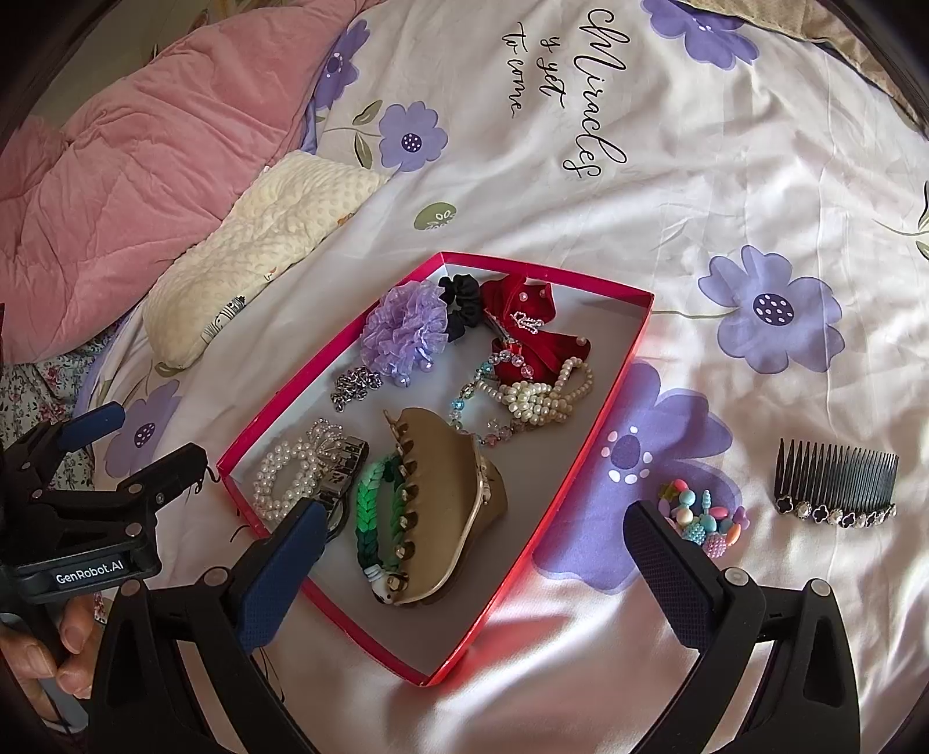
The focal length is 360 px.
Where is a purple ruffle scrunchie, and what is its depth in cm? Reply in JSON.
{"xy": [401, 336], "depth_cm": 23.8}
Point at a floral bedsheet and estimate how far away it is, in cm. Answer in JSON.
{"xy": [704, 160], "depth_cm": 27.4}
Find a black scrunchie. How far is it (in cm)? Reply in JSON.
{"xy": [459, 292], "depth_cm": 28.3}
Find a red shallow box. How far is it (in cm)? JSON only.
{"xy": [421, 642], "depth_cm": 13.7}
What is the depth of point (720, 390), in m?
0.220
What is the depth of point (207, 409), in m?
0.289
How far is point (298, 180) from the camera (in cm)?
47.6
